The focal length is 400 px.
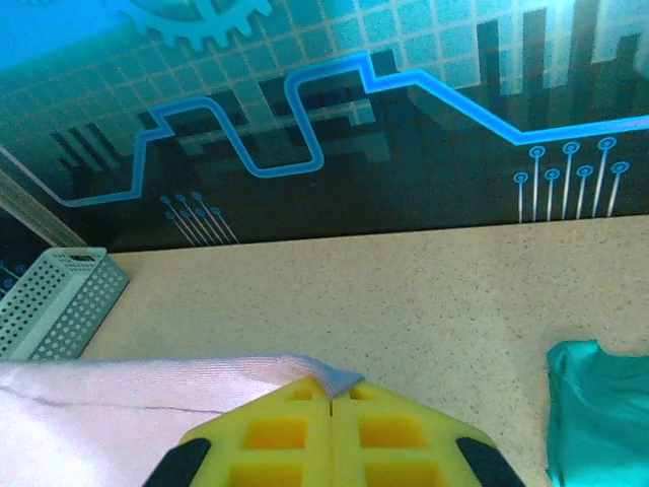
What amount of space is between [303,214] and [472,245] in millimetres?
273

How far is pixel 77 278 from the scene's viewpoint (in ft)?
2.867

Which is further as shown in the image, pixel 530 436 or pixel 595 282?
pixel 595 282

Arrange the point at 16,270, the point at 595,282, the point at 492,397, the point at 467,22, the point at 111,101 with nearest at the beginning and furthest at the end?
the point at 467,22 < the point at 492,397 < the point at 595,282 < the point at 111,101 < the point at 16,270

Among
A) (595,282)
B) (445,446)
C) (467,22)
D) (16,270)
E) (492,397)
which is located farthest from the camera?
(16,270)

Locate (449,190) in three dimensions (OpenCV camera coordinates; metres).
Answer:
(0.177, -0.082, 0.567)

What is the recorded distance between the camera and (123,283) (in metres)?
0.797

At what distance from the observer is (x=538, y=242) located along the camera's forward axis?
1.801 ft

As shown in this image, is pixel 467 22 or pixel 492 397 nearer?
pixel 467 22

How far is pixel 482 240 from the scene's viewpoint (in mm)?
584

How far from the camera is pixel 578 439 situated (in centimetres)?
35.2

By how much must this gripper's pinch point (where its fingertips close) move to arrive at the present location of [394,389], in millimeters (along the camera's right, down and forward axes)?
(83, 139, 394)

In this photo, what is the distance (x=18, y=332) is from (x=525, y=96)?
982mm

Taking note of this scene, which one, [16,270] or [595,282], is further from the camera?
[16,270]

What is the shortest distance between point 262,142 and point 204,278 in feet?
0.980

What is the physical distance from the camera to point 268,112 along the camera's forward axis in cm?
53.5

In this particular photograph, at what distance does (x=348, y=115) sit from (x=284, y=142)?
10.7 cm

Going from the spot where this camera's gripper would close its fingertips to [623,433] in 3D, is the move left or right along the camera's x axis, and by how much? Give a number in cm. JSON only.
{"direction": "right", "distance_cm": 25.7}

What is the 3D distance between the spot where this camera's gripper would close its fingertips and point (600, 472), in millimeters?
367

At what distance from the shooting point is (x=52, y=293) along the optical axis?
85.5cm

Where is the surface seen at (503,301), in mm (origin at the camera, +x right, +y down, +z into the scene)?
(230, 70, 512)

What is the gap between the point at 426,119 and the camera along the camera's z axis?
1.611 feet

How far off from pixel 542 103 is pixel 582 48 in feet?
0.212

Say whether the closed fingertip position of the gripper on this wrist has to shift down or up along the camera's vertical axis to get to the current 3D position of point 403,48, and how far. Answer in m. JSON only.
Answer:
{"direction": "up", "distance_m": 0.253}

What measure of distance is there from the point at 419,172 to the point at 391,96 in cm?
12.1

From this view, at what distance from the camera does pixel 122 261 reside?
0.873m

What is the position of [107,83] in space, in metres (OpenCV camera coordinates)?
(-0.309, -0.232, 0.556)
